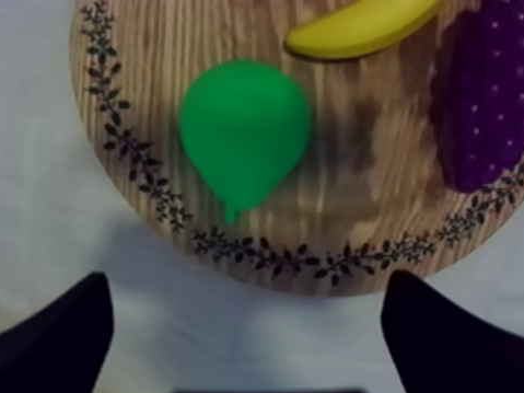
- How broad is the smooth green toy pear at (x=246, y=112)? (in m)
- 0.069 m
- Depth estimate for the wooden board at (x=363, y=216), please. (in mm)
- 269 mm
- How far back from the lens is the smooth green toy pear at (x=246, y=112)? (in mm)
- 204 mm
